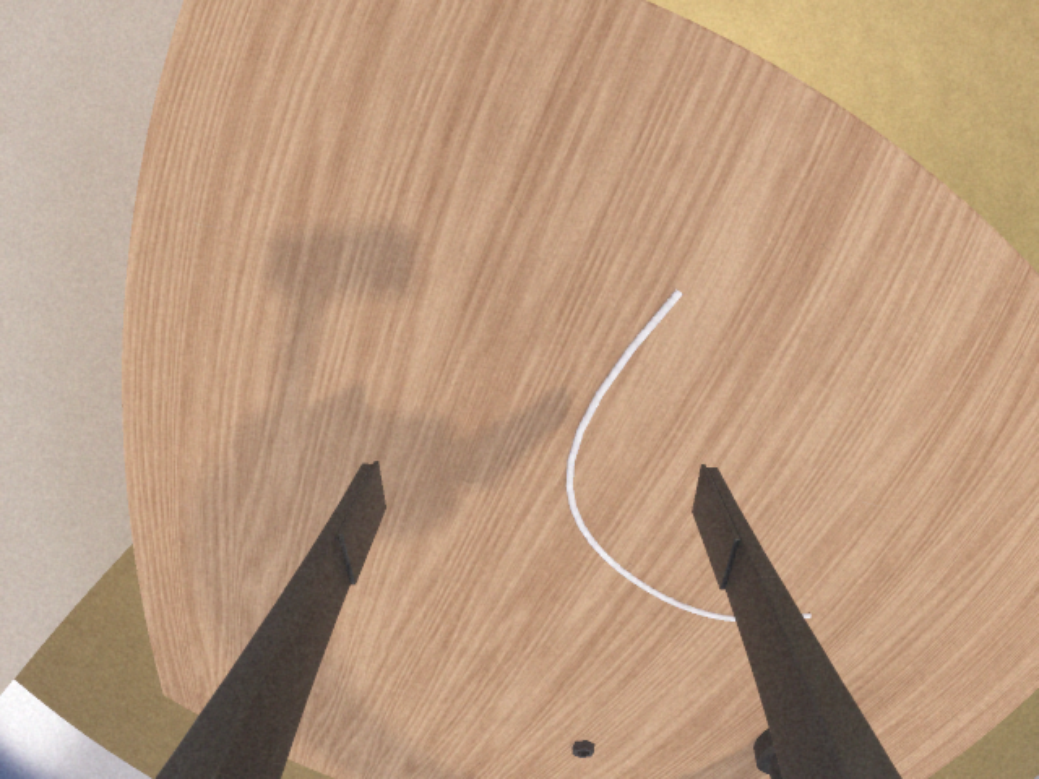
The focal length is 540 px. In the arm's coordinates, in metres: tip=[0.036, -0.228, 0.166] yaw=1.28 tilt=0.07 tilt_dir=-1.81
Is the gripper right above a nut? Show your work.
Nut: pixel (583, 748)
Going straight down, the gripper lands at: (556, 351)
Offset right in the picture ~ 0.032 m
Offset up in the picture ~ -0.323 m
Picture right, in the arm's axes = (cos(yaw), sin(yaw)) = (cos(1.28), sin(1.28)) = (0.287, 0.958)
Picture up, in the arm's axes = (-sin(yaw), cos(yaw)) = (-0.958, 0.287)
Move = offset right * picture right + offset up * picture up = 0.032 * (0.287, 0.958) + (-0.323) * (-0.958, 0.287) = (0.319, -0.062) m
Goal = tip + move = (0.036, -0.228) + (0.319, -0.062) = (0.355, -0.290) m
Length of the move = sqrt(0.319**2 + (-0.062)**2) = 0.325 m
Lined up (within 0.02 m)? 0.325 >= 0.02, so no
